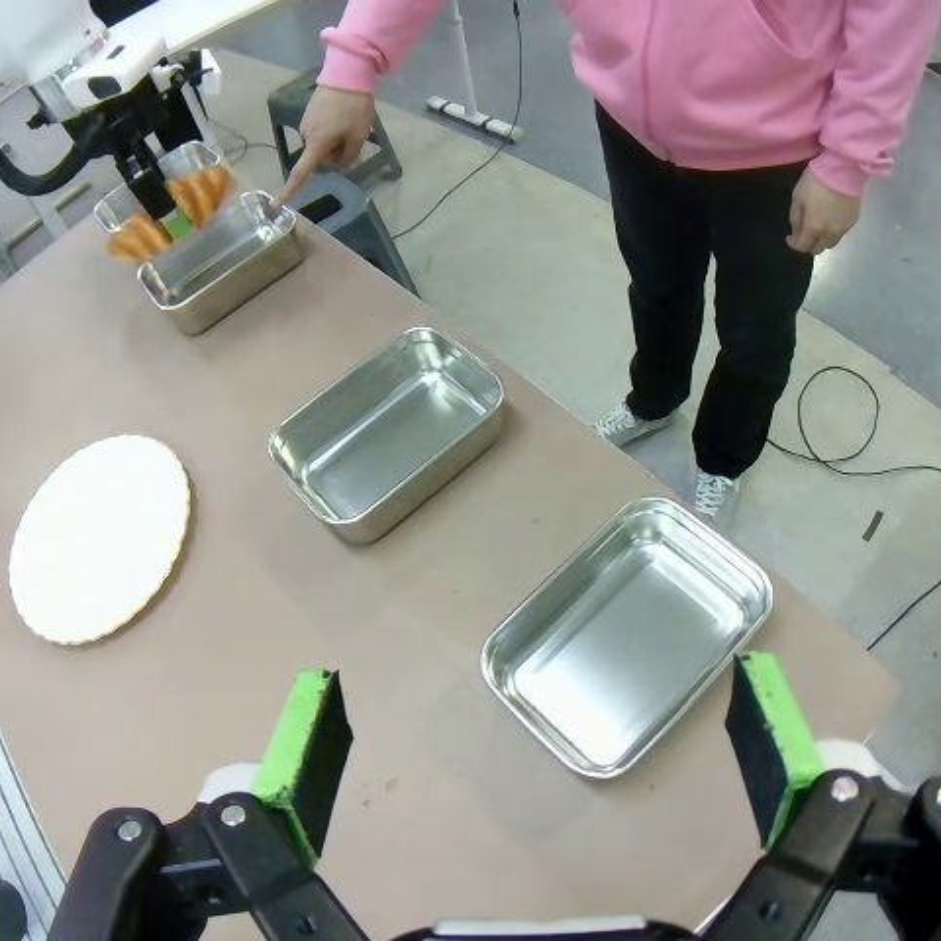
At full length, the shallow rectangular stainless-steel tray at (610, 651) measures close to 0.187 m.
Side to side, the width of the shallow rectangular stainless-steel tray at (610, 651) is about 0.131 m.
